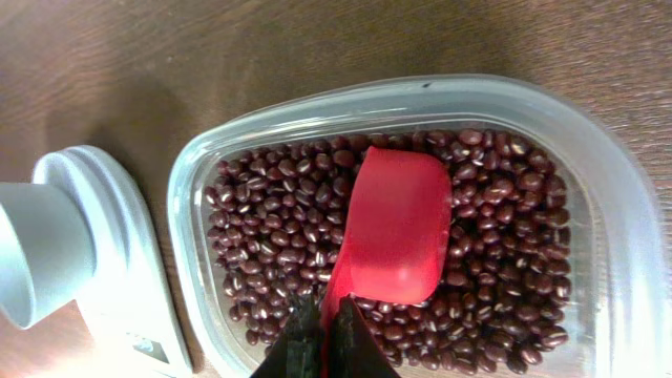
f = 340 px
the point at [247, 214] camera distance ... 14.1 cm
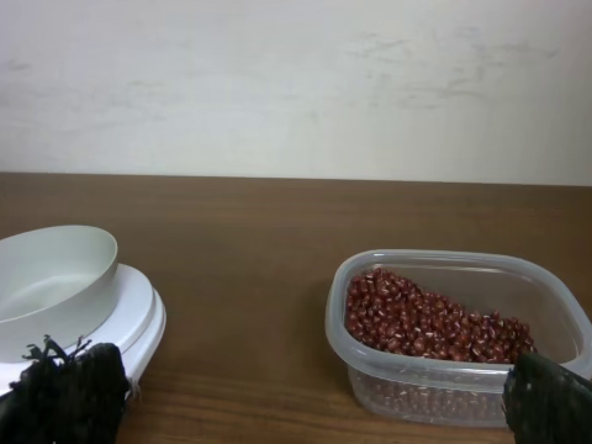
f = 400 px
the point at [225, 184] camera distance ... 63.4 cm
